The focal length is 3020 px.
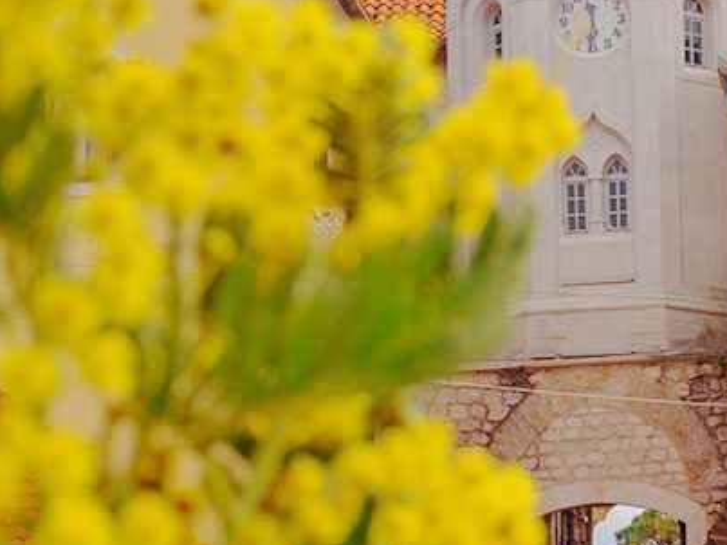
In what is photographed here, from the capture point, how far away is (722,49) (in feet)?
119

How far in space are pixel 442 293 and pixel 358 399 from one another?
0.95ft

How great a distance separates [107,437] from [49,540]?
84 centimetres

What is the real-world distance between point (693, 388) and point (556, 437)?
5.42 feet

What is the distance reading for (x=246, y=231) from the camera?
20.8 feet

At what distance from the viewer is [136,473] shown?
6160 millimetres

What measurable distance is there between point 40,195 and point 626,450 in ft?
91.8

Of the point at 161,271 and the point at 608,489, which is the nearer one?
the point at 161,271

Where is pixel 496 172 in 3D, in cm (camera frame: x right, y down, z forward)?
(28, -21, 630)

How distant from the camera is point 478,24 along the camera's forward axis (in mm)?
36954

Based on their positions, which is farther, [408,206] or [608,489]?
[608,489]

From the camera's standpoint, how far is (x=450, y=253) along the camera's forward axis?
252 inches

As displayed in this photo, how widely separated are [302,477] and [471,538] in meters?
0.39

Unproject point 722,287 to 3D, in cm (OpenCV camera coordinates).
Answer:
(422, 18, 3535)

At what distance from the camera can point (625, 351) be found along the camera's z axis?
1359 inches

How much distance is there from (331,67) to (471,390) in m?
28.5

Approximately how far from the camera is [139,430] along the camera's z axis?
244 inches

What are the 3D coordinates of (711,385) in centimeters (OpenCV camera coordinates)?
(389, 126, 3364)

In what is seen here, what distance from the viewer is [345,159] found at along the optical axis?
6.76m

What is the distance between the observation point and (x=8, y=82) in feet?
19.9

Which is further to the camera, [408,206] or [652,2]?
[652,2]
